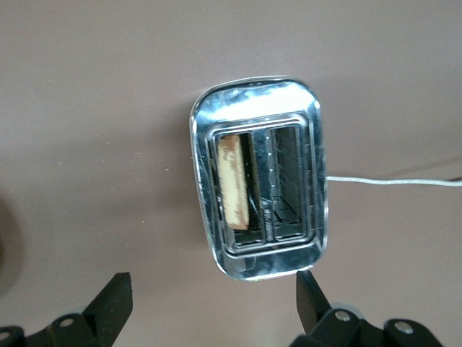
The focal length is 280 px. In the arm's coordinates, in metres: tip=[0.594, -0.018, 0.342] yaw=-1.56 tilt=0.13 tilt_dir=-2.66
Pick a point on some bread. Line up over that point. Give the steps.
Bread: at (232, 181)
Going straight down, the gripper lands at: (213, 194)
Gap right in the image ≈ 0.023 m
Gap up in the image ≈ 0.015 m
Image right, in the arm's axes = (cos(yaw), sin(yaw)) = (cos(-1.56), sin(-1.56)) = (0.011, -1.000)
Image up, in the arm's axes = (-sin(yaw), cos(yaw)) = (1.000, 0.011)
Move = gap right × image right + gap up × image up = 0.023 × (0.011, -1.000) + 0.015 × (1.000, 0.011) = (0.015, -0.023) m
Target = tip + move = (0.594, -0.018) + (0.015, -0.023) = (0.609, -0.041) m
Distance to move = √(0.015² + (-0.023)²) = 0.027 m
Lined up already (within 0.02 m)? 0.027 ≥ 0.02, so no
